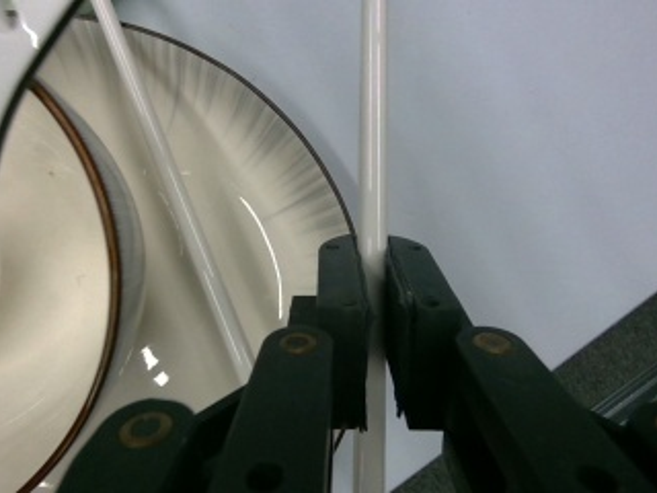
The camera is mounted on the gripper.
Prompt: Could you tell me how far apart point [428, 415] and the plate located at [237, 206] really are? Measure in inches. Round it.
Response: My estimate is 4 inches.

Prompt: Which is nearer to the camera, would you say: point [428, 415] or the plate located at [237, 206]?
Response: Point [428, 415] sits closer.

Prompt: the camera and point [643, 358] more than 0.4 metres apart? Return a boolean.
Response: true

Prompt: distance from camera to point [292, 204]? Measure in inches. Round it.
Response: That's 6 inches.

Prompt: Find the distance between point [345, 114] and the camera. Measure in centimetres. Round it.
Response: Point [345, 114] sits about 16 centimetres away.

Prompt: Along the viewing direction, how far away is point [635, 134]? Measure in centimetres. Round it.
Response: Approximately 18 centimetres.

